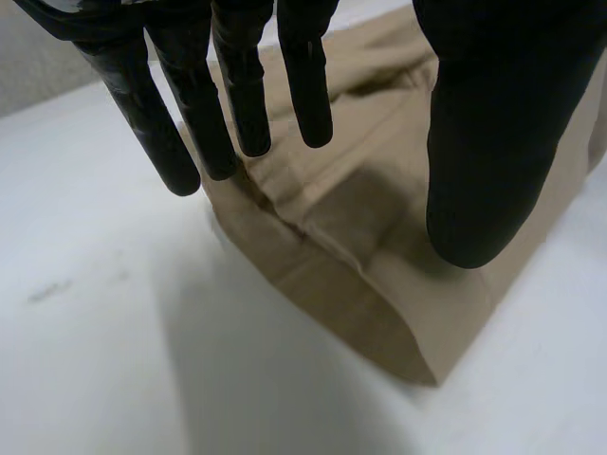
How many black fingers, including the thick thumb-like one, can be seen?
Five

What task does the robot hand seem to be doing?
Handling or folding fabric-like material

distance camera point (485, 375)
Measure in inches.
5.0 inches

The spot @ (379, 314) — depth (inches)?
6.1 inches

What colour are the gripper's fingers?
Black

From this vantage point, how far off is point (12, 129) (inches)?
21.3 inches

